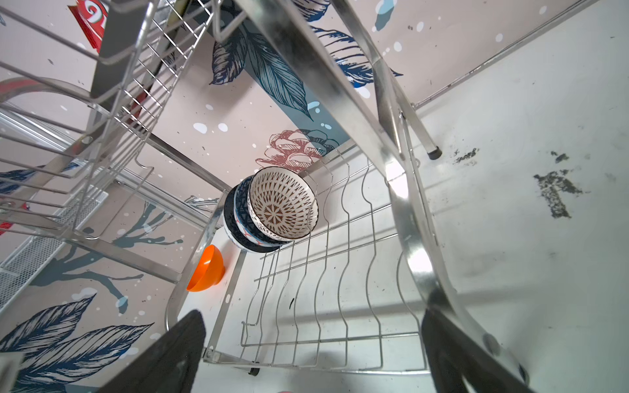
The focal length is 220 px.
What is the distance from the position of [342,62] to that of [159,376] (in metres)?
0.446

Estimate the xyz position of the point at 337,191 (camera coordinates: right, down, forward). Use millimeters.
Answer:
(47, -4, 420)

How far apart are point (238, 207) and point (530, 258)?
0.314 m

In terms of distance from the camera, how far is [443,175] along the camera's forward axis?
282mm

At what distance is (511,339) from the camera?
167 mm

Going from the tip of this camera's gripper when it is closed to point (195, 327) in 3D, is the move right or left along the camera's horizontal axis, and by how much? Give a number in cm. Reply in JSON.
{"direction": "left", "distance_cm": 4.7}

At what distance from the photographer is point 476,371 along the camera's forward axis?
63 mm

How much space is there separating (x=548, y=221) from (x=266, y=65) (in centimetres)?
45.5

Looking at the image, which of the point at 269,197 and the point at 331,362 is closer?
the point at 331,362

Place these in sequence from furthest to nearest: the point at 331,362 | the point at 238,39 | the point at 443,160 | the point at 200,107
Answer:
the point at 200,107
the point at 238,39
the point at 443,160
the point at 331,362

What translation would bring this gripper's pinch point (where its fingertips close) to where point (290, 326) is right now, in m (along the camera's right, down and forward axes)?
(-0.032, 0.131, 0.229)

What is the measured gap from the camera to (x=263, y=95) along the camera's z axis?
470 mm

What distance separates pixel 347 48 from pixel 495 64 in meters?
0.224

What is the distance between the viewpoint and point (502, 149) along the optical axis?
0.247m

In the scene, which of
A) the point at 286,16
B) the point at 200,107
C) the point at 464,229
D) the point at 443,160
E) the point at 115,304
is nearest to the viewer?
the point at 286,16

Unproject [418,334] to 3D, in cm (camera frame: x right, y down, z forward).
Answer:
(9.9, 12.6, 20.9)

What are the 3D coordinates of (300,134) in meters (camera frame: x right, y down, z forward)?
(-0.031, -0.129, 0.521)

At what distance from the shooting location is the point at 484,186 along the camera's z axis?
241 mm

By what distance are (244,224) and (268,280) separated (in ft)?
0.549

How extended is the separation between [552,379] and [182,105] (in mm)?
667

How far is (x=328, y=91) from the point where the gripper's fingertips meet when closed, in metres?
0.094

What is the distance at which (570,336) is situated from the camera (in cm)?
14.9

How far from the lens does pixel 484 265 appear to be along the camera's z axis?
203mm

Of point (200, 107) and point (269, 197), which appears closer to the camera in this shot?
point (269, 197)

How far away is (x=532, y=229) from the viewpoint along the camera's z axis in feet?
0.633

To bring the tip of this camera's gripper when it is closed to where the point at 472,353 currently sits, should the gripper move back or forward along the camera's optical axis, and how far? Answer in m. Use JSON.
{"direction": "back", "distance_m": 0.027}
